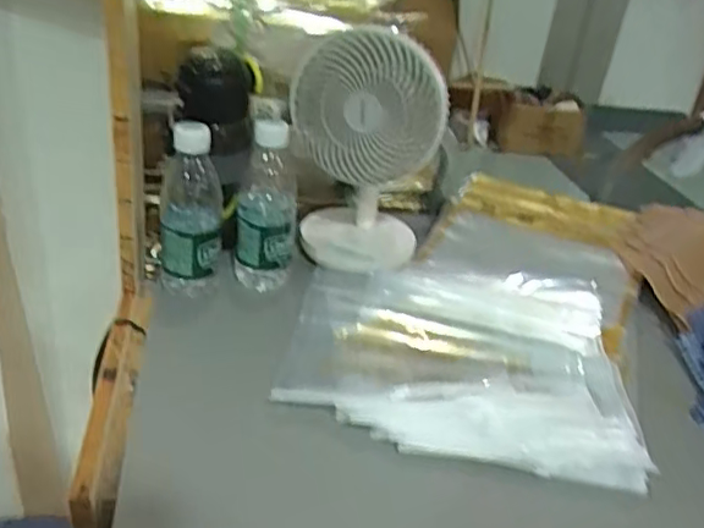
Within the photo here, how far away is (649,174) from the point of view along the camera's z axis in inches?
37.64

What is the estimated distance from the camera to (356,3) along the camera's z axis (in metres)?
0.829

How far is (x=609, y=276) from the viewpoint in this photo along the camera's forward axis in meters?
0.808

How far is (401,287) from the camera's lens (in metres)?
0.711

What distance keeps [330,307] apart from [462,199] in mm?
310

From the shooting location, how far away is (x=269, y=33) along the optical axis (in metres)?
0.772

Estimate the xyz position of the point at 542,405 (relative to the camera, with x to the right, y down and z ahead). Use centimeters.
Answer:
(15.0, 11.1, 54.5)

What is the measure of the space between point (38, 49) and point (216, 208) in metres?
0.213

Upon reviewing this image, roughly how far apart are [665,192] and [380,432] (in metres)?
0.619

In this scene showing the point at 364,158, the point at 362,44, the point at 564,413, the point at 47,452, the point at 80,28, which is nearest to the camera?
the point at 564,413

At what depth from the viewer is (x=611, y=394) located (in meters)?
0.615

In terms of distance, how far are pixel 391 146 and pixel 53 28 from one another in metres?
0.339

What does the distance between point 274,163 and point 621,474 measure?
0.438 metres

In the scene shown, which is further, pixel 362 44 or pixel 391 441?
pixel 362 44

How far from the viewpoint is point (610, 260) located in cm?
83.5

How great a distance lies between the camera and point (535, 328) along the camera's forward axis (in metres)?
0.673

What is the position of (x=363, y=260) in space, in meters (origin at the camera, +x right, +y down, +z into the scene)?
(0.013, -0.003, 0.752)

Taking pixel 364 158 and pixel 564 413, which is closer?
pixel 564 413

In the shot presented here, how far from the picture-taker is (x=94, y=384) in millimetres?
606

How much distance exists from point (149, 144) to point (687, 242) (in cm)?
67.6

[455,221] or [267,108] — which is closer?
[267,108]

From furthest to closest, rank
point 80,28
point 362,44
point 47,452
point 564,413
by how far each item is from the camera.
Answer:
1. point 47,452
2. point 362,44
3. point 80,28
4. point 564,413

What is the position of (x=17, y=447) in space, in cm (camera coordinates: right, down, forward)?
(-41.3, 22.7, 85.3)
